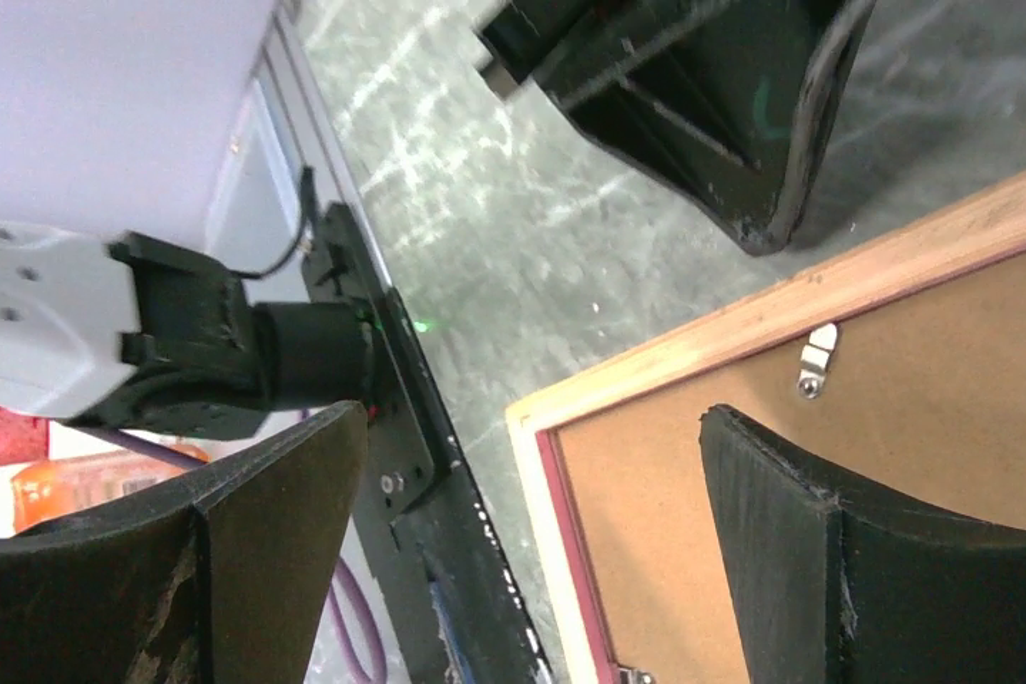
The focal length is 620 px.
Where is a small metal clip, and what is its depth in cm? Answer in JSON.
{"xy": [820, 345], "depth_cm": 17.8}
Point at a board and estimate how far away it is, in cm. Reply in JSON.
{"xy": [988, 376], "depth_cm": 15.1}
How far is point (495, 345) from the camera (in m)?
0.301
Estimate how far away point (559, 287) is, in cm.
27.0
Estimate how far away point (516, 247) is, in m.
0.289
